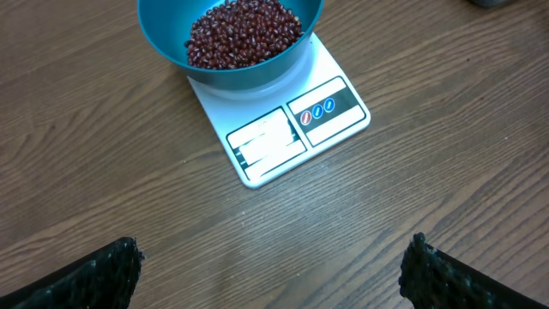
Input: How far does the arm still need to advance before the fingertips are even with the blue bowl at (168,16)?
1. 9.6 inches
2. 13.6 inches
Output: 1.
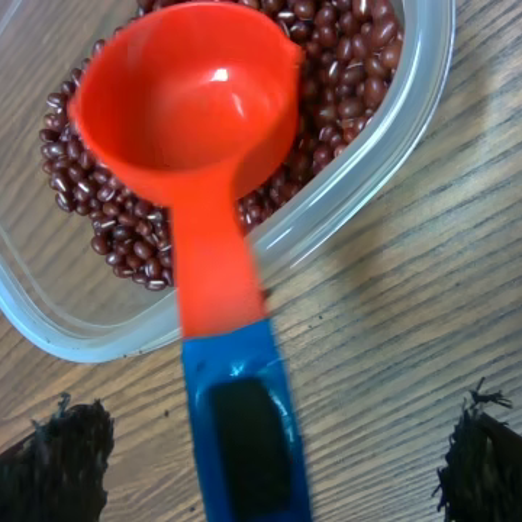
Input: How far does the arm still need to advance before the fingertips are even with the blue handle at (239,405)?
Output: 0.5 inches
